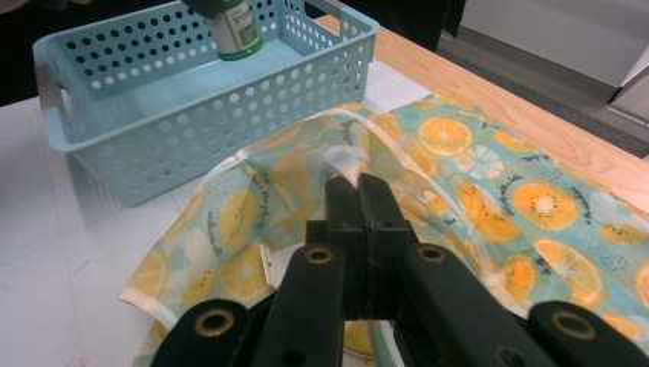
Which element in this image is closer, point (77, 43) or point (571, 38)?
point (77, 43)

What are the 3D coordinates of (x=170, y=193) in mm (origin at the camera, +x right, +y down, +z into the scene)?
(-141, 10, 305)

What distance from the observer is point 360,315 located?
8.4 cm

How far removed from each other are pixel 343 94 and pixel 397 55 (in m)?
0.181

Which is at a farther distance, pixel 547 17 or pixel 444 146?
pixel 547 17

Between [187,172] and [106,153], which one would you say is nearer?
[106,153]

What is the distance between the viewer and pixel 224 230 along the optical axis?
0.204 meters

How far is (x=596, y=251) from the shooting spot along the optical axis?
241 mm

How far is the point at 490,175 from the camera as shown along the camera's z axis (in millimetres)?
292

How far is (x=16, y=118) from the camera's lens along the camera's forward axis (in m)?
0.390

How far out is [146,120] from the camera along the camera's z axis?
0.803 feet

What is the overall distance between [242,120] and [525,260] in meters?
0.251

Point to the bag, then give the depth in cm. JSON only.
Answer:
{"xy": [490, 190], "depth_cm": 28.2}

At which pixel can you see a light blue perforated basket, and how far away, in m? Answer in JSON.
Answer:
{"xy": [184, 115], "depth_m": 0.260}

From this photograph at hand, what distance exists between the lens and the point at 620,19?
121.6 centimetres

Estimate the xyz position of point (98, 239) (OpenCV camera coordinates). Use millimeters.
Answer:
(-188, 47, 276)

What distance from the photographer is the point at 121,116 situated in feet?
1.249

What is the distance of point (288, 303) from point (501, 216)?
250 millimetres
